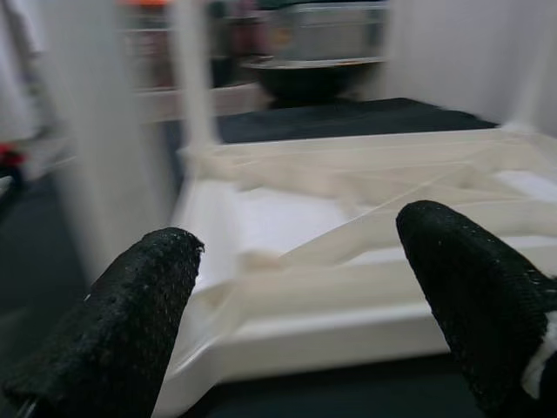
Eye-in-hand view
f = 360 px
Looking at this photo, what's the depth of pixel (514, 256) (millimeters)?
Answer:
Approx. 69 mm.
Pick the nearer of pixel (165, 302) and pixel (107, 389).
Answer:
Pixel (107, 389).
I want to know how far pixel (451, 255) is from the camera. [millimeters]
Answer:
Approx. 78 mm.
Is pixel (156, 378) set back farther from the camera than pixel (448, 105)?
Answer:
No.
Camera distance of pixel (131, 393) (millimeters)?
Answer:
Approx. 63 mm.
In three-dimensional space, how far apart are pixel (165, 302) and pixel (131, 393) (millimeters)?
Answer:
Approx. 19 mm.
